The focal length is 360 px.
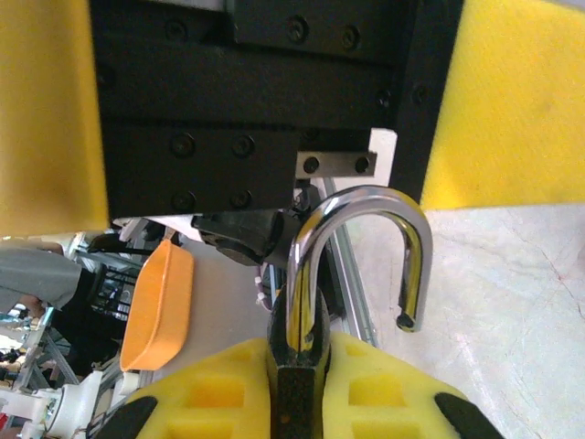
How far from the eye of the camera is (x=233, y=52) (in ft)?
0.29

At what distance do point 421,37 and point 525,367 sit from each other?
225mm

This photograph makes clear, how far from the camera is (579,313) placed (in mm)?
216

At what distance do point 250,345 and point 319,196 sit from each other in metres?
0.41

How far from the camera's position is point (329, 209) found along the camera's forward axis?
0.07 metres

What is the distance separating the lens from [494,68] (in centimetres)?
7.8

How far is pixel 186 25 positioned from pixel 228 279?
53.6 centimetres

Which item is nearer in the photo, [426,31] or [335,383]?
[335,383]

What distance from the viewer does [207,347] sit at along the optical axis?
568 millimetres

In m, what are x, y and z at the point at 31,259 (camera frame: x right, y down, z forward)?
(-1.757, 0.263, 2.435)

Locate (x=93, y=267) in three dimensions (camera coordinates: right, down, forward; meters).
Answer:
(-1.520, 0.365, 2.788)

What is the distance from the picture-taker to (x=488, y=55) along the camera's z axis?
0.08m

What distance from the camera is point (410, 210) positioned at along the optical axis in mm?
78

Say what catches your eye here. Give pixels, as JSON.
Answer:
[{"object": "orange bin", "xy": [157, 306]}]

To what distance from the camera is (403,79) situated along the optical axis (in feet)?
0.34

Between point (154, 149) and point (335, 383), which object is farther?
point (154, 149)

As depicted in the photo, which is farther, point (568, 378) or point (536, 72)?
point (568, 378)

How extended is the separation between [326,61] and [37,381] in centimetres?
355.2
